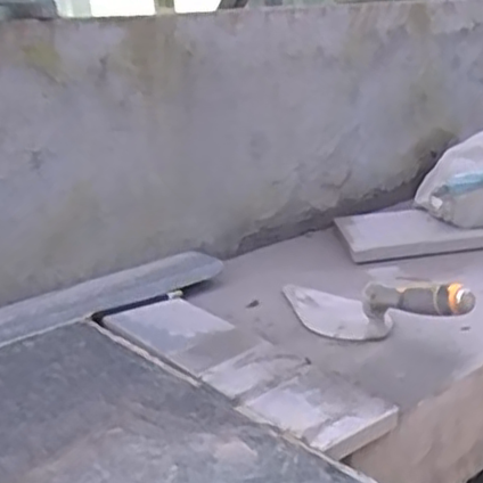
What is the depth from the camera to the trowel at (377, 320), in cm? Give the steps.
Edge pixels: (295, 314), (474, 307)
Real size across the view ≈ 19.9 cm
Apparent size = √((474 - 295)² + (314 - 307)²) = 179 px
Focal length ≈ 730 px
Distance = focal length · real size / apparent size = 730 · 19.9 / 179 = 81.2 cm
